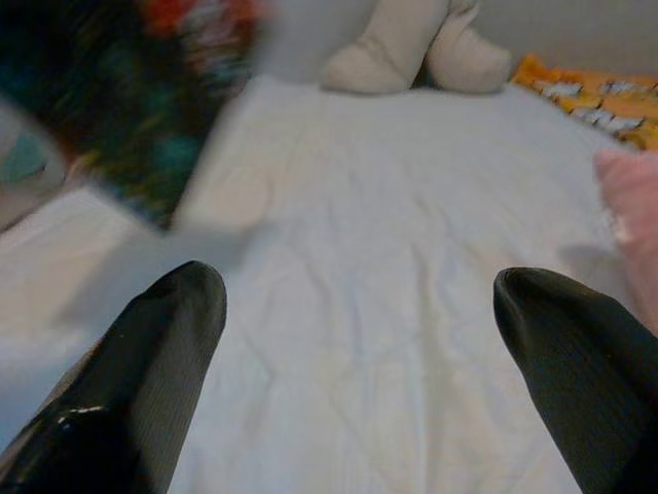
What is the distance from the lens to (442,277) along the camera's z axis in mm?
406

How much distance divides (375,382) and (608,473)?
9.14 inches

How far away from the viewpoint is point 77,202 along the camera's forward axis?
0.529 meters

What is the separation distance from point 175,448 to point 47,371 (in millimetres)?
276

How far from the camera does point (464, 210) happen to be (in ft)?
1.760

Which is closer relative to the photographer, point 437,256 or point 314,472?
point 314,472

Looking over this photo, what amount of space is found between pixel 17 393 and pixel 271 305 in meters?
0.180

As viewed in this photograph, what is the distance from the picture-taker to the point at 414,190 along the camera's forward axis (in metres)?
0.590

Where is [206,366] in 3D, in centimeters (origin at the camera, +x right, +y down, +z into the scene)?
(-2.6, 2.7, 9.3)

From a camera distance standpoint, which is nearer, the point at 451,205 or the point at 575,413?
the point at 575,413

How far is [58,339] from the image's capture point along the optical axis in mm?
318

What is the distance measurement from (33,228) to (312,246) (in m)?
0.311

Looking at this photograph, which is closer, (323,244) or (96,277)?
(96,277)

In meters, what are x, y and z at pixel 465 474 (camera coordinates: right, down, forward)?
(0.080, 0.131, 0.239)

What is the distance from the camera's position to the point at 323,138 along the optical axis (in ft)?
2.625

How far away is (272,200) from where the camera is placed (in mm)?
554

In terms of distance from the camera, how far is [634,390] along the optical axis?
0.060 meters
